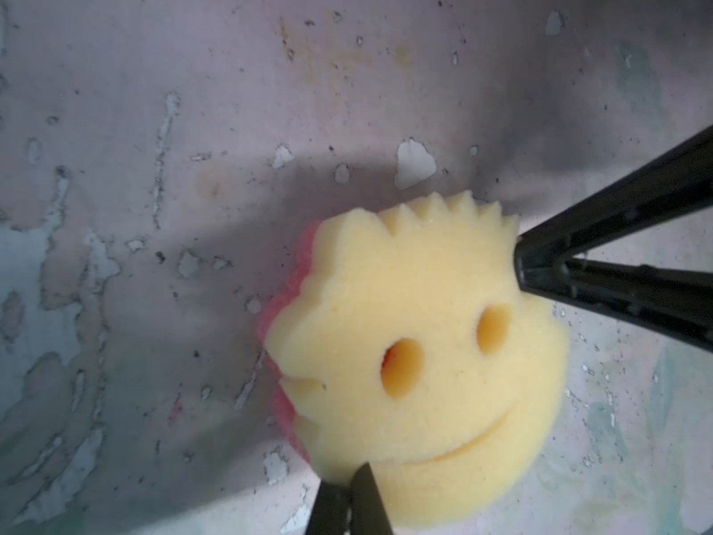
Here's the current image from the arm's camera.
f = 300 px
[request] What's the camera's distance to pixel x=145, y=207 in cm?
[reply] I'd estimate 9.7 cm.
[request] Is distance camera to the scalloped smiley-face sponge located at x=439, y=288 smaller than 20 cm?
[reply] Yes.
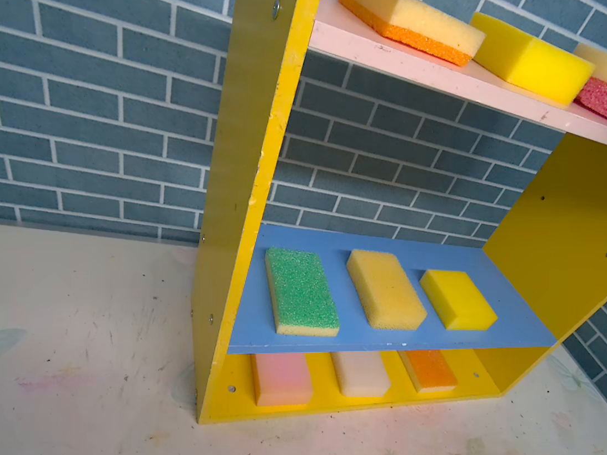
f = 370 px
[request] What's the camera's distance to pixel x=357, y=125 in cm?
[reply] I'd estimate 64.0 cm.
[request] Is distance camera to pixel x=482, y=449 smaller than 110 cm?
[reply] Yes.
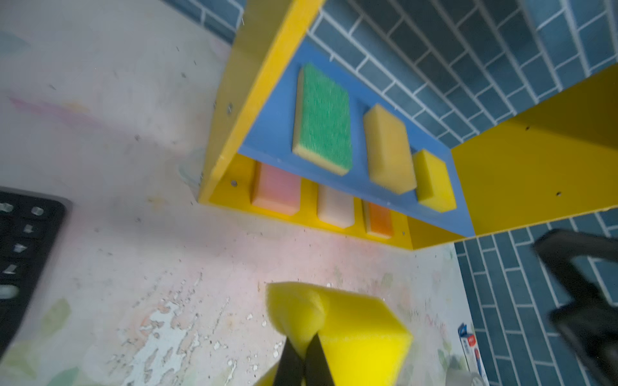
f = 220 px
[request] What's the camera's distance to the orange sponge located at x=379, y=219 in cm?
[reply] I'd estimate 46.7 cm.
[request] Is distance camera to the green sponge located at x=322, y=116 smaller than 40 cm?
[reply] Yes.
